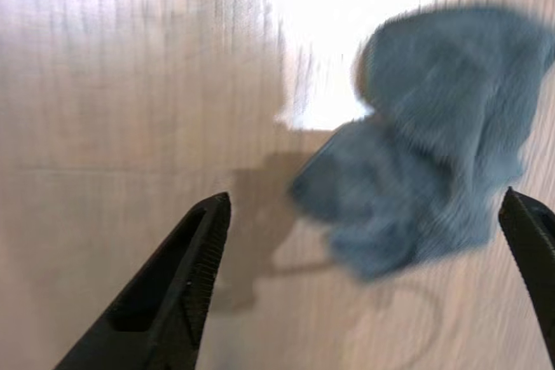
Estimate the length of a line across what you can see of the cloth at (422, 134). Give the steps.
Physical size ≈ 11.9 cm
Edge pixels: (363, 103), (514, 182)
Size in pixels = √((514 - 363)² + (182 - 103)²) = 170 px
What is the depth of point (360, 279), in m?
0.299
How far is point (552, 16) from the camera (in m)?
0.262
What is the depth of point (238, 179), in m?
0.271
